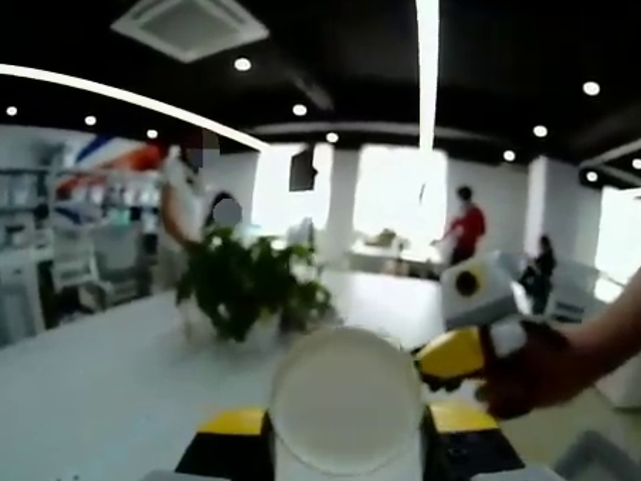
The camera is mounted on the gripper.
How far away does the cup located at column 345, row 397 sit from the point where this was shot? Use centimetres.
8.9 centimetres
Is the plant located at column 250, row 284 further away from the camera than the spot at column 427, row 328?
no
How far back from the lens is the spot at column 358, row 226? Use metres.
5.295 metres
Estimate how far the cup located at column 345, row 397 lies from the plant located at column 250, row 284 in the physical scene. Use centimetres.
57.8 centimetres
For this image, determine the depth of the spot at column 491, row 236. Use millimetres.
4574 millimetres
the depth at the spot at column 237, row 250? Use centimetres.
70.1 centimetres
